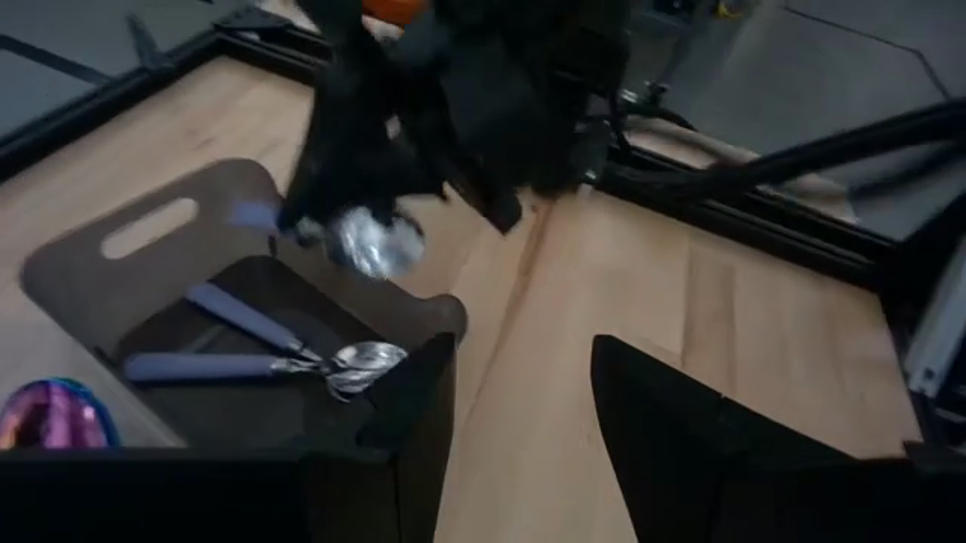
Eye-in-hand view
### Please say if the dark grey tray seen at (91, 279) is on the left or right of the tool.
left

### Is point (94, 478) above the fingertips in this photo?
no

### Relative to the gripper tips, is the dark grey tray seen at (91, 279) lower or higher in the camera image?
higher

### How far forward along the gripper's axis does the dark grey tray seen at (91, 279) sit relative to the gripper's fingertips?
roughly 0.14 metres

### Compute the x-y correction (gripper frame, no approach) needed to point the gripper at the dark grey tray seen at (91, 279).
left by 0.22 metres, down by 0.03 metres

